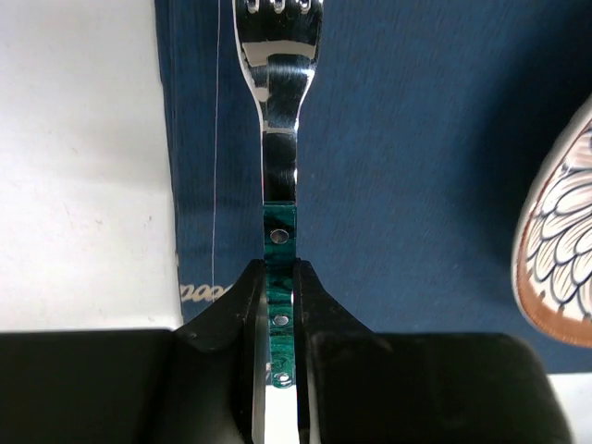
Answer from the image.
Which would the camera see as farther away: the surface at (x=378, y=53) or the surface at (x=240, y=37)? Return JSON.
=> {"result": "surface at (x=378, y=53)"}
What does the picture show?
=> A black gripper is at the green handle of a metal fork over a dark blue cloth on a white surface, with part of a patterned dish at the right.
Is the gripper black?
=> Yes, it's black.
